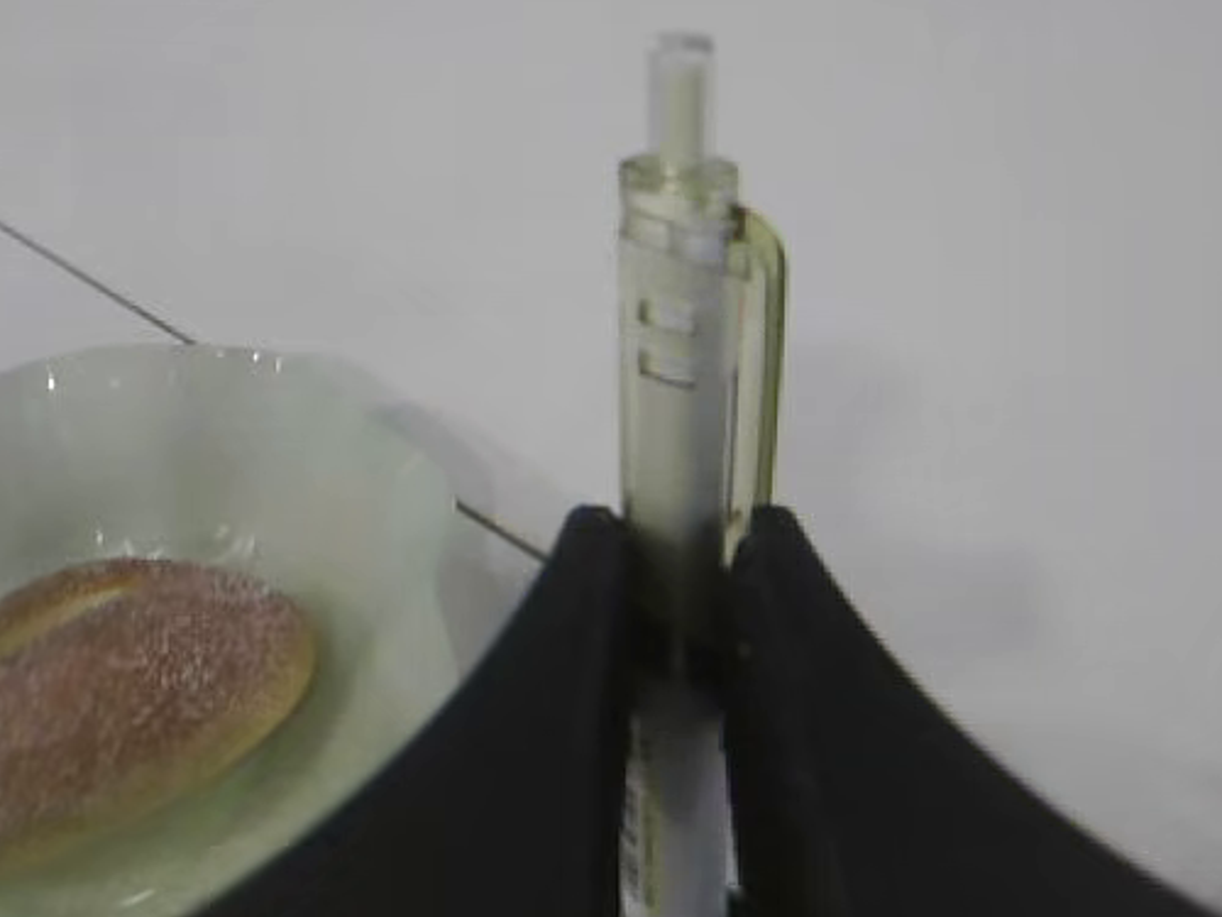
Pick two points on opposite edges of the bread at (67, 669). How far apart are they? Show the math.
True size ≈ 6.8 cm
Opposite edges: (30, 586), (134, 818)
Apparent size = sqrt((134 - 30)^2 + (818 - 586)^2) = 254 px
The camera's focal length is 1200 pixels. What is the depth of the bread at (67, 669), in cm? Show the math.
Distance from the camera = focal length * true size / apparent size = 1200 * 6.8 / 254 = 32.1 cm
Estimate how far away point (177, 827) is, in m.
0.34
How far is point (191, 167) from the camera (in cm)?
53.7
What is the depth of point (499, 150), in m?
0.54
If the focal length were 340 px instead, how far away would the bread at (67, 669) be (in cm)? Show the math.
Distance from the camera = focal length * true size / apparent size = 340 * 6.8 / 254 = 9.1 cm
